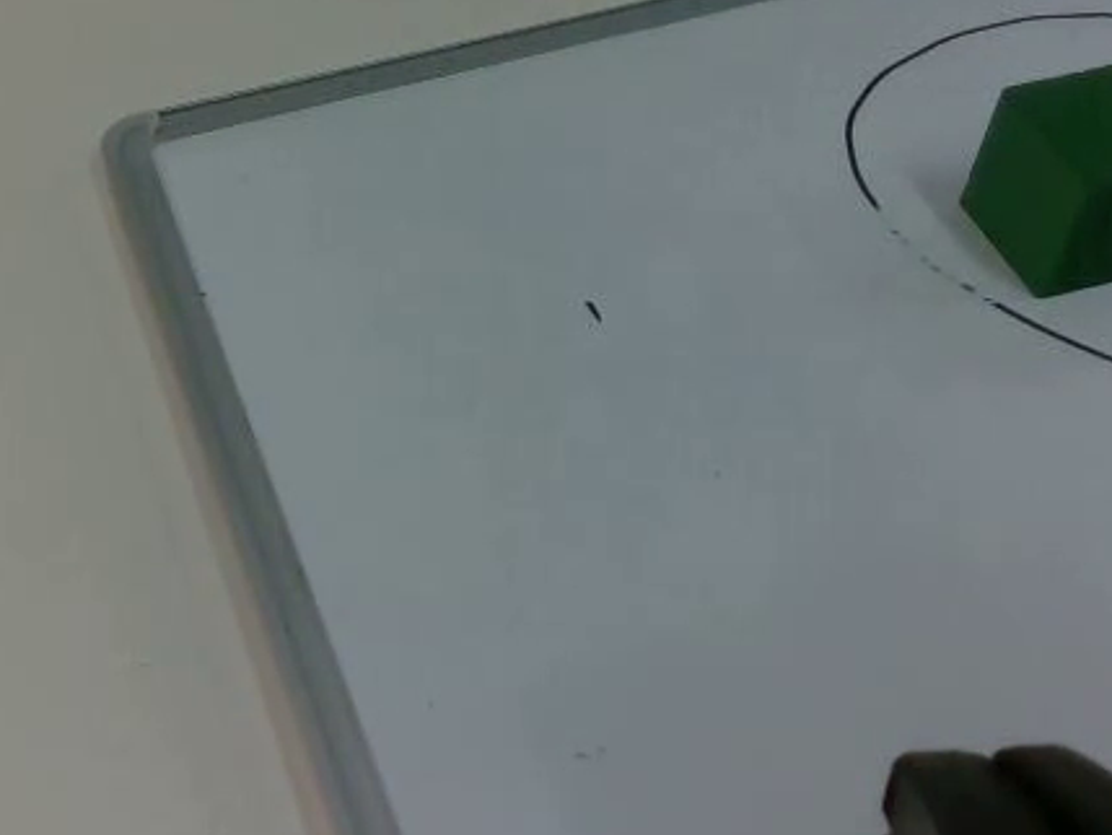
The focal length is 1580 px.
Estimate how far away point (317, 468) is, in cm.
48.2
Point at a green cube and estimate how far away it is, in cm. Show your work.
Location: (1079, 182)
Opposite edges: (1055, 75), (1101, 285)
Apparent size = sqrt((1101 - 1055)^2 + (285 - 75)^2) = 215 px
True size ≈ 6.9 cm
Distance from the camera = focal length * true size / apparent size = 1580 * 6.9 / 215 = 50.7 cm
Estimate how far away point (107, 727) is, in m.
0.427
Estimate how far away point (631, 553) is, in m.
0.457
